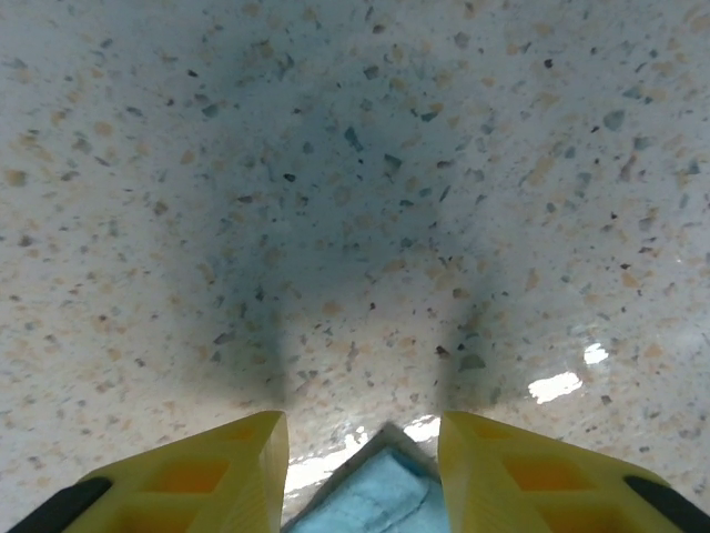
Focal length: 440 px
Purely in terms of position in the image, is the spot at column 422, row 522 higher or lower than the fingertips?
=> Lower.
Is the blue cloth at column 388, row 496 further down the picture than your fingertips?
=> Yes.
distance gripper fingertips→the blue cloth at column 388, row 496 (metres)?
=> Approx. 0.024 metres.
